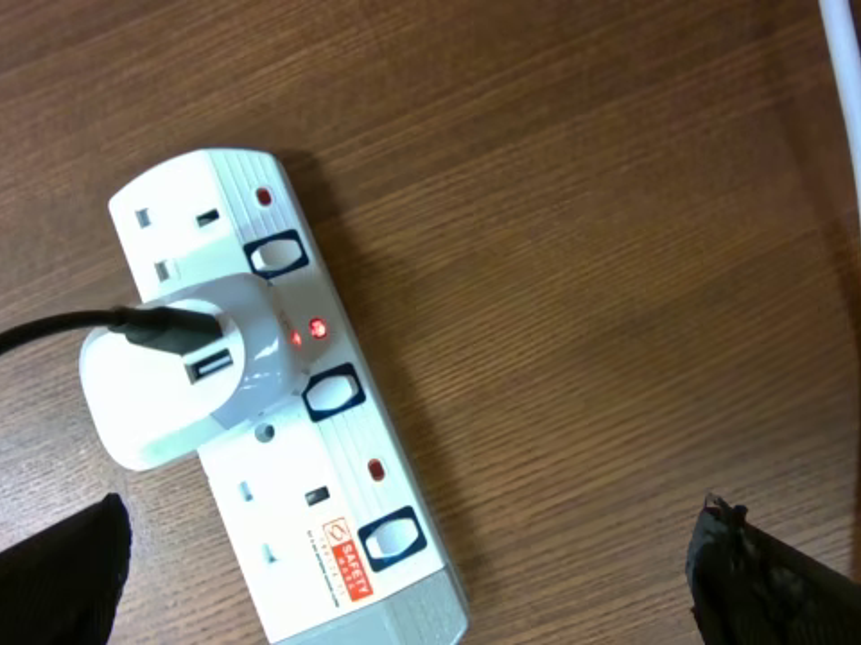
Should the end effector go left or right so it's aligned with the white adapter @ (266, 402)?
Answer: left
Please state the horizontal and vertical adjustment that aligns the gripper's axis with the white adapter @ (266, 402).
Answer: left: 4.5 cm, down: 2.7 cm
